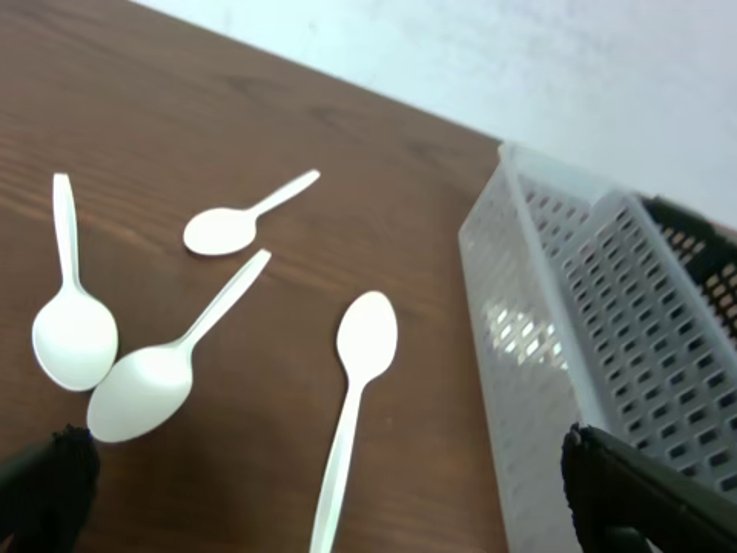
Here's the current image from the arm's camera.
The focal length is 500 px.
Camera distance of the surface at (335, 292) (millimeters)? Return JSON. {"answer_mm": 341}
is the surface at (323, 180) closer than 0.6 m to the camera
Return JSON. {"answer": true}
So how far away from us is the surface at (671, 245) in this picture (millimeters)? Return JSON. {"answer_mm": 478}
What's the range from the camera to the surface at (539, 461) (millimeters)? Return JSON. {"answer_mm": 263}
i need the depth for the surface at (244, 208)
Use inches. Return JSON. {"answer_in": 14.1}
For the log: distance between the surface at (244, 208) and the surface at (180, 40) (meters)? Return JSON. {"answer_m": 0.250}
